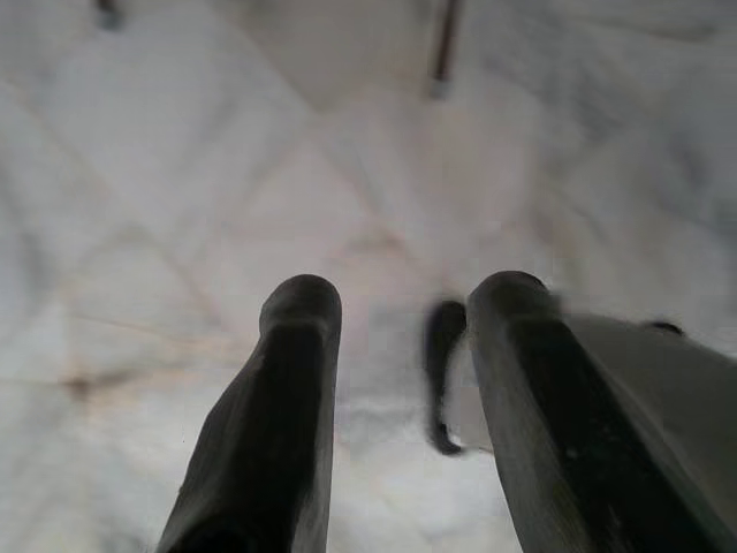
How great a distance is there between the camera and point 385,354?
0.616 m

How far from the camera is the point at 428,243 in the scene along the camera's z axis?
0.615 metres

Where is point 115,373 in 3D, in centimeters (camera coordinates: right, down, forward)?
(-34.6, 13.4, 64.0)

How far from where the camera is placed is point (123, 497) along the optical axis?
2.102ft

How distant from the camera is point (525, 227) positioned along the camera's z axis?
611mm

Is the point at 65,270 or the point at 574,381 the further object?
the point at 65,270

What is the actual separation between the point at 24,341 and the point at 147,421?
0.202 m

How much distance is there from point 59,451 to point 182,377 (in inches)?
7.88

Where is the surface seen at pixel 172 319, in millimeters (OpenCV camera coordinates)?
(-267, 61, 635)

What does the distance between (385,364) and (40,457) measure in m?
0.486

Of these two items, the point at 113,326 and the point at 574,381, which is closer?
the point at 574,381

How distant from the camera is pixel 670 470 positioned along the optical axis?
0.061 meters

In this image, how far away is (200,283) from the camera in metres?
0.632

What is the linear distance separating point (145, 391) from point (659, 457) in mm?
683

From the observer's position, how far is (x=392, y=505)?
0.615 m

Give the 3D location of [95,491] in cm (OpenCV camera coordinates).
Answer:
(-37.5, 29.4, 64.3)

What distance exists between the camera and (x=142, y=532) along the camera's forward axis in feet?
2.097

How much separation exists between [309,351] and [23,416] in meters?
0.762

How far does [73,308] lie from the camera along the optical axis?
644 mm

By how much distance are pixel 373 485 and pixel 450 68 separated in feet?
1.824

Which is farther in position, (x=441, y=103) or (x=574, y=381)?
(x=441, y=103)
